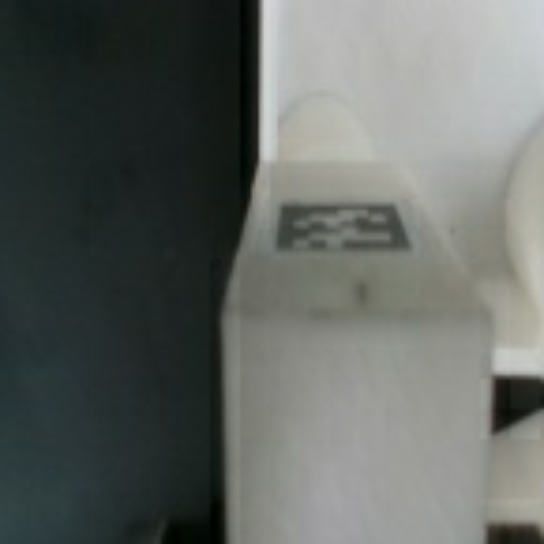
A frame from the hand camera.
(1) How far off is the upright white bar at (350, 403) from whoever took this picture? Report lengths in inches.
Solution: About 2.6in from the camera.
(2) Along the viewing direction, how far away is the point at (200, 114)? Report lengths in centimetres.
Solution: The point at (200, 114) sits about 15.9cm away.
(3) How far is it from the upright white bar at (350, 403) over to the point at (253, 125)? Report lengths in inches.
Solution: That's roughly 3.9in.
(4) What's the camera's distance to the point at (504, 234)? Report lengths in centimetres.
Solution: Approximately 16.6cm.
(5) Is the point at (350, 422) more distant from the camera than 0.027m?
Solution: Yes
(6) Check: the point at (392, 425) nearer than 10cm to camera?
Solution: Yes
